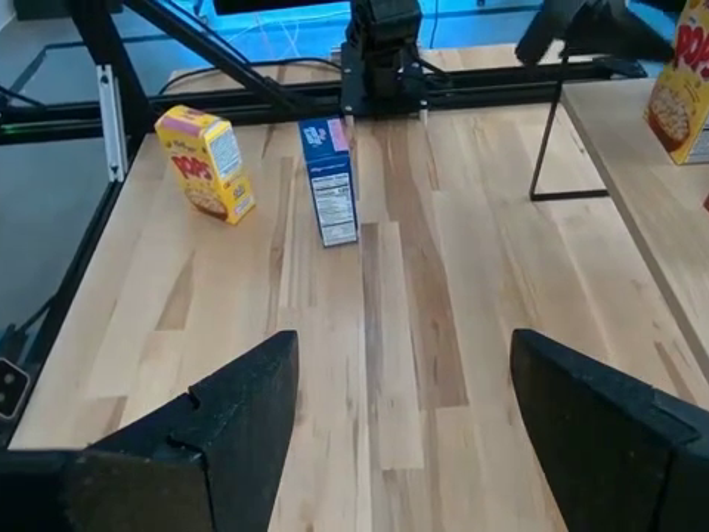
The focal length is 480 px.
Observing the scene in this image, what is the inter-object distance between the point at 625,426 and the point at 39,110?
89.8cm

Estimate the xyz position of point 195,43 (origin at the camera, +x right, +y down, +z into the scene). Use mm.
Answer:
(-207, -291, 628)

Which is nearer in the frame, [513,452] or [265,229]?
[513,452]

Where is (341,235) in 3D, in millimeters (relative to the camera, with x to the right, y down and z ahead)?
(-13, -34, 532)

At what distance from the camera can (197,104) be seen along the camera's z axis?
2.419 feet

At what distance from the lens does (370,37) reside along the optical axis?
0.62 m

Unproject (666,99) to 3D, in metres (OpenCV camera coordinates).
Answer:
(0.251, -0.133, 0.376)

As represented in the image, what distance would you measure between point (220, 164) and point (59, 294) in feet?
0.75

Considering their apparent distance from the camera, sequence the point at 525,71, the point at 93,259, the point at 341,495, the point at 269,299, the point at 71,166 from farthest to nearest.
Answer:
the point at 71,166 → the point at 525,71 → the point at 93,259 → the point at 269,299 → the point at 341,495

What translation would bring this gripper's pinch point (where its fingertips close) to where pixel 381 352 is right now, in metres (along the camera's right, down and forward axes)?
(0.013, 0.063, 0.344)

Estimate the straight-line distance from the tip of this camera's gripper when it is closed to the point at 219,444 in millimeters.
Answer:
55

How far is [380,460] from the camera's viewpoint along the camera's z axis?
0.39 m

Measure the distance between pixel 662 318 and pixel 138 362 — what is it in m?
0.51

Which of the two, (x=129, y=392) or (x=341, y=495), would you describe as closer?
(x=341, y=495)

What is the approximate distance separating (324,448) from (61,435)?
0.774 feet

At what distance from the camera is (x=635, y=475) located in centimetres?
6.4

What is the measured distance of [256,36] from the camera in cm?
212.3

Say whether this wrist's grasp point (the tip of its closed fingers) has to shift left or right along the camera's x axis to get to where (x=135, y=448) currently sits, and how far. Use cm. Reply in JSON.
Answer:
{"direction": "left", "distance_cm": 4.0}

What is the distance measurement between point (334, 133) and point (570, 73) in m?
0.45

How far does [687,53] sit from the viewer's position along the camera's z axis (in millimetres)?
345

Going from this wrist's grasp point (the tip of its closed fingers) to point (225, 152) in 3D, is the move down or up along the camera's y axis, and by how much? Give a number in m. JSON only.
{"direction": "up", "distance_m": 0.140}

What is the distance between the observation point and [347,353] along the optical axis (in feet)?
1.49

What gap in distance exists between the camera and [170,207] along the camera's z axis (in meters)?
0.61

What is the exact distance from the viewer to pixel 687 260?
311 mm

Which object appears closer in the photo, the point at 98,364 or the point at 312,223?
the point at 98,364

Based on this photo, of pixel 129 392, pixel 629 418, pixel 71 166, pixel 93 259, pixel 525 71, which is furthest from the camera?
pixel 71 166

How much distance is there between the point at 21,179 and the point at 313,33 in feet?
4.62
